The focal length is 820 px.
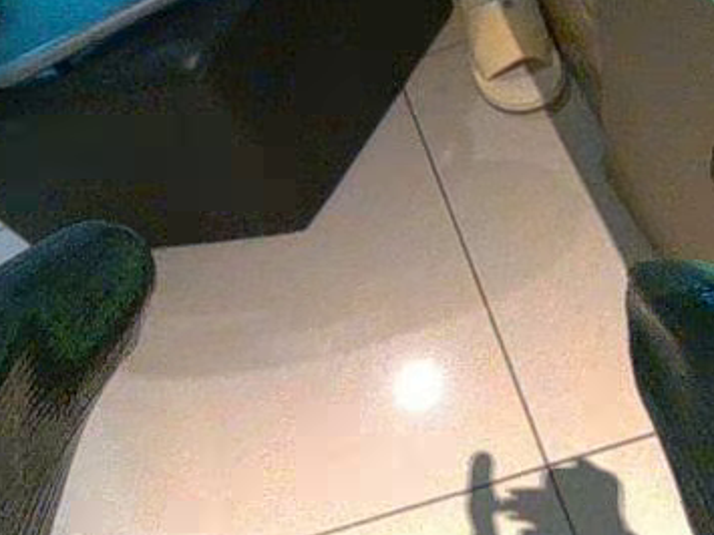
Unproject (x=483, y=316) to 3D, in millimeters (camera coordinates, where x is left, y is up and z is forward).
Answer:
(-133, -52, 873)

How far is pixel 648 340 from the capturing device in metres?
0.10

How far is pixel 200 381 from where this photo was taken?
93.9 centimetres

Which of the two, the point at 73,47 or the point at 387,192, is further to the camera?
the point at 387,192

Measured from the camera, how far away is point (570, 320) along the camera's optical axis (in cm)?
84.8

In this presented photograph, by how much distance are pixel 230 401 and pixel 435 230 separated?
0.30 meters

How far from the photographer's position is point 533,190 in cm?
91.4

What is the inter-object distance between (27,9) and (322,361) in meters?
0.49

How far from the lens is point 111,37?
76.1 cm

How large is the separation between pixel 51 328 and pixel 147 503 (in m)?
0.88

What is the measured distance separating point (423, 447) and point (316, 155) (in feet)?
1.11

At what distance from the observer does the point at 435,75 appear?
39.84 inches

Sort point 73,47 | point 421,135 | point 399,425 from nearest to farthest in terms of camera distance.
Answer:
point 73,47, point 399,425, point 421,135

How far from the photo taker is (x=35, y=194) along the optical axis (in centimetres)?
91.2

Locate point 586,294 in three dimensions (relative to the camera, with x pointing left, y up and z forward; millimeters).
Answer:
(-235, -27, 854)

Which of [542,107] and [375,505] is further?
[542,107]

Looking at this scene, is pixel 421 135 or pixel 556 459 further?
pixel 421 135

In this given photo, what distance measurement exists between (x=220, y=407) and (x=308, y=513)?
0.520 ft

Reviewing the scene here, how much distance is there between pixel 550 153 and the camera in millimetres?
925

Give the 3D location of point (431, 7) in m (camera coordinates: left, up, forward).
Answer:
(-0.094, 0.327, 1.005)

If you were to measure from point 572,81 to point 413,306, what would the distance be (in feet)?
1.08

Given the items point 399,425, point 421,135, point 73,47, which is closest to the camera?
point 73,47

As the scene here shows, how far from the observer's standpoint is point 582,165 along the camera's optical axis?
2.982 ft
